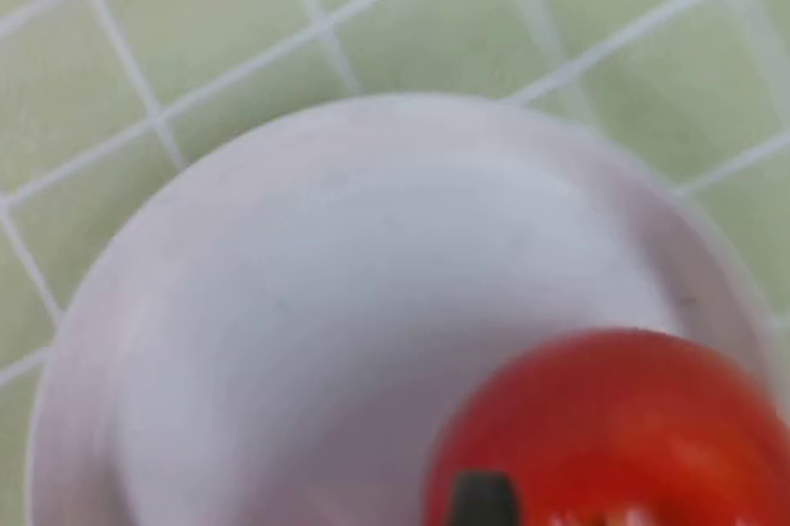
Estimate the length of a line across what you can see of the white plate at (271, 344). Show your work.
Real size: about 18.0 cm
Opposite edges: (29, 511), (660, 184)
Size in the image = sqrt((660 - 29)^2 + (511 - 184)^2) = 711 px
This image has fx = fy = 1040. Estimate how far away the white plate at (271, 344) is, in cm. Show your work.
Distance from the camera = focal length * real size / size in the image = 1040 * 18.0 / 711 = 26.3 cm
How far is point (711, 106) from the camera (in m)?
0.265
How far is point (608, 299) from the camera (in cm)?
26.7
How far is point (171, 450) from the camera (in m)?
0.282
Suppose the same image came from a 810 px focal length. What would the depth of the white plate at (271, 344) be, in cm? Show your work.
Distance from the camera = focal length * real size / size in the image = 810 * 18.0 / 711 = 20.5 cm
